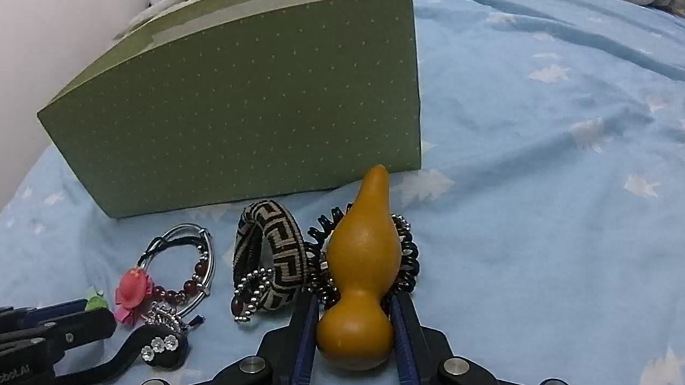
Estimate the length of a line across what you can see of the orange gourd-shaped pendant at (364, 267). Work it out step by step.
True size ≈ 2.6 cm
Edge pixels: (327, 263), (397, 271)
Apparent size = √((397 - 327)² + (271 - 263)²) = 70 px
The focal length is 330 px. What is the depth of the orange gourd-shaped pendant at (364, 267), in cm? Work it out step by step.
Distance from the camera = focal length × true size / apparent size = 330 × 2.6 / 70 = 12.3 cm
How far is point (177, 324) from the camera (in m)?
0.140
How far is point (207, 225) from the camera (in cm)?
19.3
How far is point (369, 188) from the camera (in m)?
0.148
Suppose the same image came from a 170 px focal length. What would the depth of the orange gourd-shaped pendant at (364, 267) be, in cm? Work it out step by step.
Distance from the camera = focal length × true size / apparent size = 170 × 2.6 / 70 = 6.3 cm
